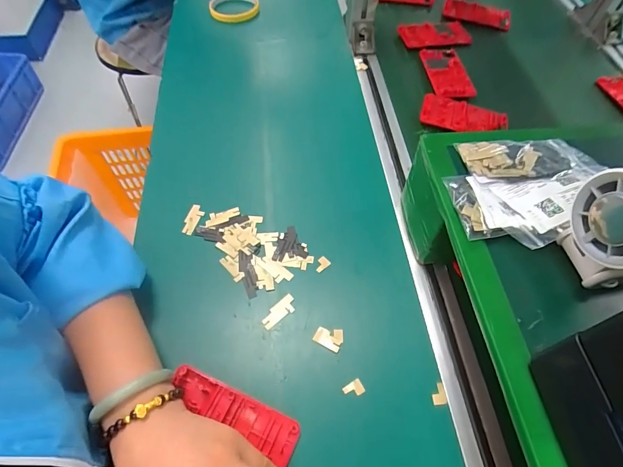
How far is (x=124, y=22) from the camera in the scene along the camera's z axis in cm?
93.9

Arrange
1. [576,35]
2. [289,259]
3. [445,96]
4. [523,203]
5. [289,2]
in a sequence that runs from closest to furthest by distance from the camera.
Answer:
[523,203], [289,259], [445,96], [576,35], [289,2]

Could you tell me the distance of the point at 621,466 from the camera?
29.9 cm

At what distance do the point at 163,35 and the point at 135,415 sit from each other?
3.176ft

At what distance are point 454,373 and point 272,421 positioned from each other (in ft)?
0.57

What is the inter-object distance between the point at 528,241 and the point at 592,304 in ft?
0.25

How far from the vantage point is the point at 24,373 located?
22.9cm

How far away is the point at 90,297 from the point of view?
12.35 inches

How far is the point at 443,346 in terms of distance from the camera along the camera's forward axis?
356 millimetres

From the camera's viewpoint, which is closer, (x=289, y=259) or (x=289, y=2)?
(x=289, y=259)

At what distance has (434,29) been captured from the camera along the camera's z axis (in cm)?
61.3

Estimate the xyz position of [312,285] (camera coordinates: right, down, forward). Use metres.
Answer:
(0.005, 0.139, 0.988)

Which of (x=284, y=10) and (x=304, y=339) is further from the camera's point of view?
(x=304, y=339)

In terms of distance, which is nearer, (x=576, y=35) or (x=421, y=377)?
(x=576, y=35)

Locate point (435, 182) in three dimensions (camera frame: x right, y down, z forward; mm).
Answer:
(113, -46, 331)

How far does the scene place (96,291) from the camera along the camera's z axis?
0.32 meters

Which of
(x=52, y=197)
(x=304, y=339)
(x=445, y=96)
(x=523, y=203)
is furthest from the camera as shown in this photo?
(x=304, y=339)

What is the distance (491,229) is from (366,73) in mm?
392

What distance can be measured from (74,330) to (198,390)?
4.48 inches

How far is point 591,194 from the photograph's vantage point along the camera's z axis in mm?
240

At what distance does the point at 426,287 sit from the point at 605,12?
59.9cm

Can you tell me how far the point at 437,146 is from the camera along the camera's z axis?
353 millimetres

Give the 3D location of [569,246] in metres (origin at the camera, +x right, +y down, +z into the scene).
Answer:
(0.200, 0.010, 0.279)
